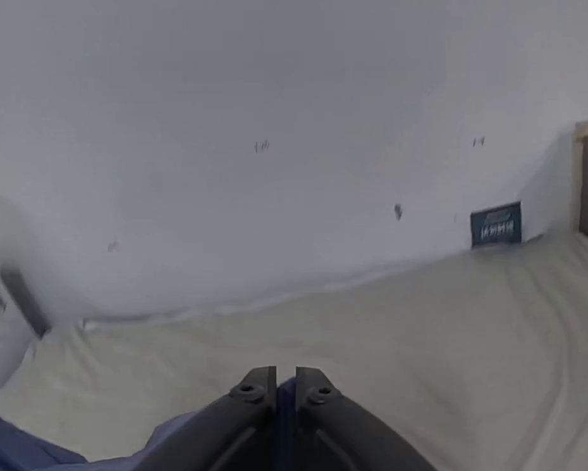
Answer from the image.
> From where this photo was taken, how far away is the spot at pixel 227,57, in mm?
891 mm
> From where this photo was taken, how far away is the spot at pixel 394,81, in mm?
881 mm
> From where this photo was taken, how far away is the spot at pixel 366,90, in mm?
900 mm
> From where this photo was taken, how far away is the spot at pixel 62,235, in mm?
1213 mm
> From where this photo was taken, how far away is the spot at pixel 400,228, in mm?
1066 mm
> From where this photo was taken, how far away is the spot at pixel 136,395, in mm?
845 mm
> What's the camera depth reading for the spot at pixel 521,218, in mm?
1008 mm
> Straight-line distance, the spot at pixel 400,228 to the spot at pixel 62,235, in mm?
1232 mm
